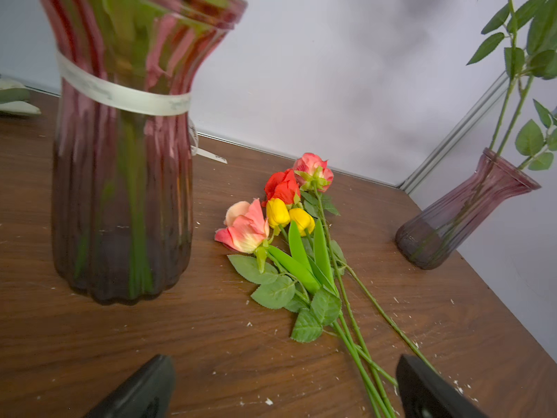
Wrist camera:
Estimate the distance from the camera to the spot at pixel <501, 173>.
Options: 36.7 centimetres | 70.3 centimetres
36.7 centimetres

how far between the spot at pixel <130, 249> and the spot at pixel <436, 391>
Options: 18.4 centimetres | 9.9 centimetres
18.4 centimetres

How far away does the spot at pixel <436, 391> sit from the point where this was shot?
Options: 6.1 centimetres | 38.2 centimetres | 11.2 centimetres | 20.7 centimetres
6.1 centimetres

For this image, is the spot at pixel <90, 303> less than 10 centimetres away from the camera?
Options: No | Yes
No

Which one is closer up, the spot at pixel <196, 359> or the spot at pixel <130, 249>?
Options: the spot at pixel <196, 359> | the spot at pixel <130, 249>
the spot at pixel <130, 249>

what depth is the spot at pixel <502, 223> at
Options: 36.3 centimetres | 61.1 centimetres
61.1 centimetres

